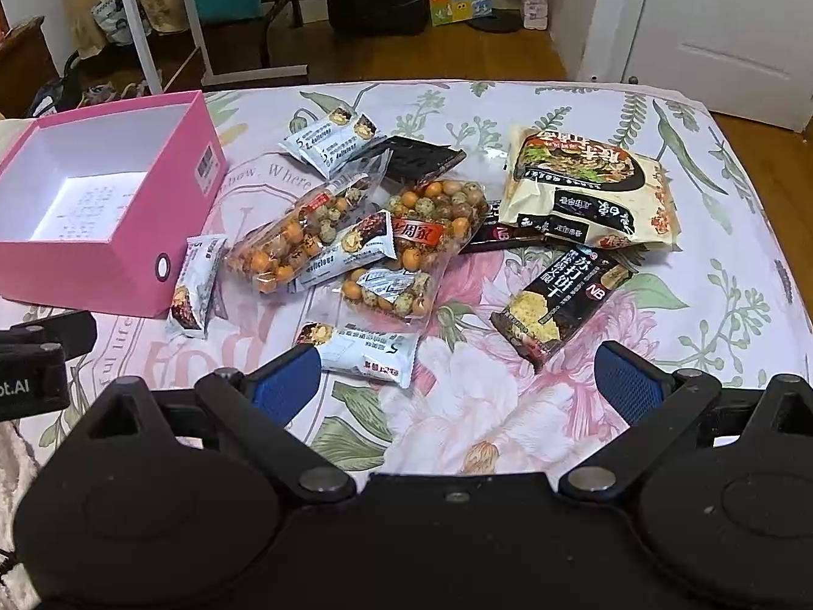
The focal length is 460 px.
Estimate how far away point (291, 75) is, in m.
1.33
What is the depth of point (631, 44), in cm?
123.1
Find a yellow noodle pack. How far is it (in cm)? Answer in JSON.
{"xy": [585, 195], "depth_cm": 36.8}
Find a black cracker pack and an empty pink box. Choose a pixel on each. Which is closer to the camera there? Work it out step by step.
Black cracker pack: at (561, 305), depth ≈ 35.4 cm
Empty pink box: at (67, 262), depth ≈ 28.3 cm
Compare the depths: 28.3 < 35.4
Closer: empty pink box
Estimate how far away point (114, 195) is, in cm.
44.1
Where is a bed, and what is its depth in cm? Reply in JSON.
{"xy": [707, 201], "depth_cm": 44.0}
